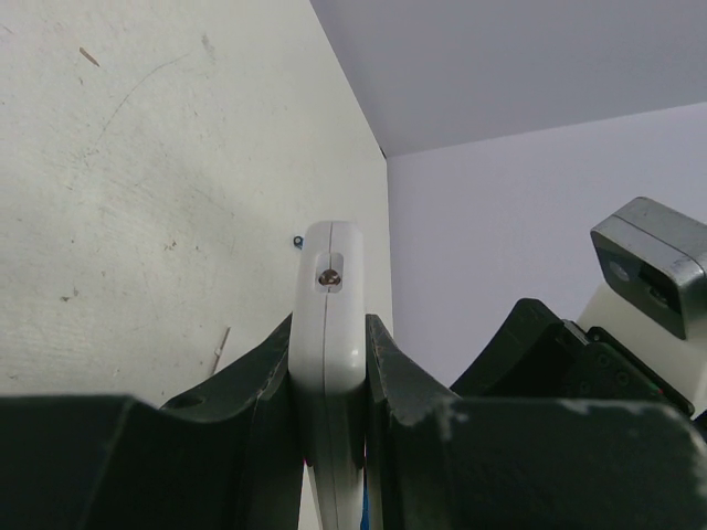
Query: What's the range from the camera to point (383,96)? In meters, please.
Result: 0.819 meters, roughly.
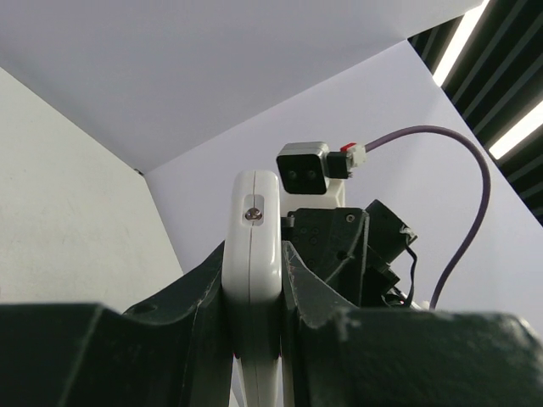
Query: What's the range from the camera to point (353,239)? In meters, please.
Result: 0.240 meters, roughly.
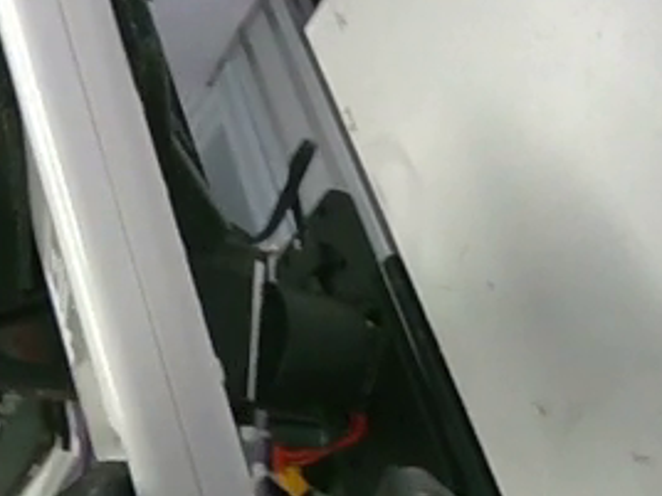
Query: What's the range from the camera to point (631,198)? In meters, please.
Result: 0.388 meters, roughly.
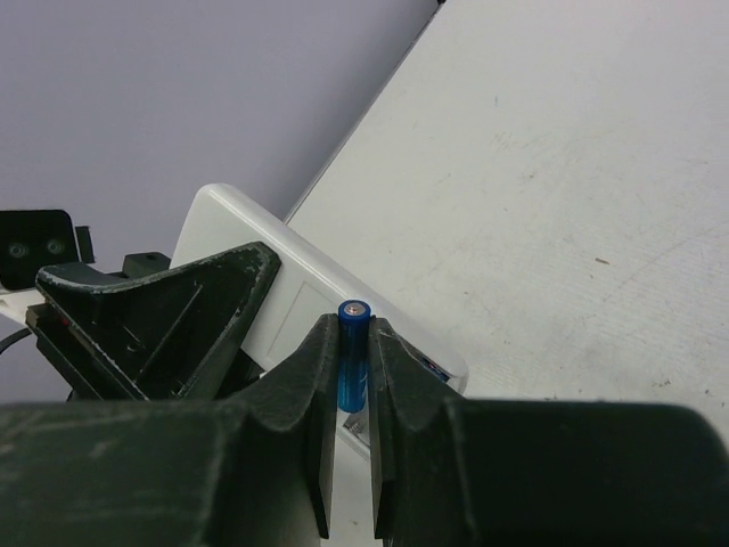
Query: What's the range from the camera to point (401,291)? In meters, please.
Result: 0.481 meters, roughly.
